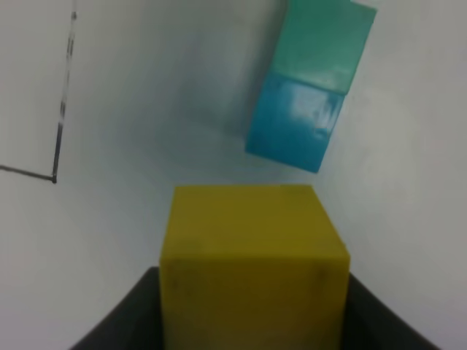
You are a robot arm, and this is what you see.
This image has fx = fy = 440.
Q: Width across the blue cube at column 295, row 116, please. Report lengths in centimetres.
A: Just about 4.1 centimetres.
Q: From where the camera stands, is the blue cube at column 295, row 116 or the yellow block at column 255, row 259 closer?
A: It looks like the yellow block is nearer.
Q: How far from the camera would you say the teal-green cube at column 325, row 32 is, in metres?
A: I'd say 0.217 metres.
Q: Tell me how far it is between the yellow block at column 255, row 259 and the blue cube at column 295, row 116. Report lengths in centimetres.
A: ~14.1 centimetres
